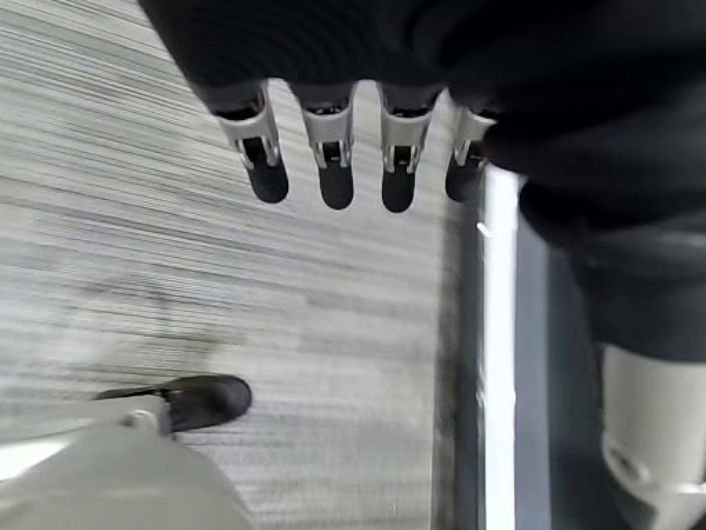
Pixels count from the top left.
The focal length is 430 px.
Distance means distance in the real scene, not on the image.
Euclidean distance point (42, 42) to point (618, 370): 78.6 centimetres
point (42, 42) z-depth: 63.2 centimetres
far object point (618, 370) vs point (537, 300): point (537, 300)
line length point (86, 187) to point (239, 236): 19.2 centimetres
